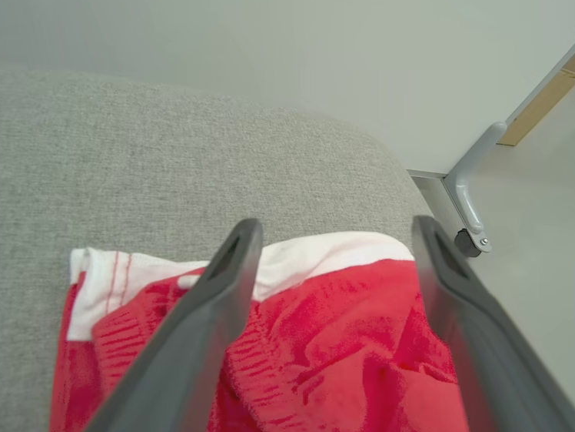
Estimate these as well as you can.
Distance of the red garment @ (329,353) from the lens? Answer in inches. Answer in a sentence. In this image, the depth of the red garment @ (329,353) is roughly 5.6 inches.
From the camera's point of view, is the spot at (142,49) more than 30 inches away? No
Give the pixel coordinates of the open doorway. This photo doesn't show any open doorway.
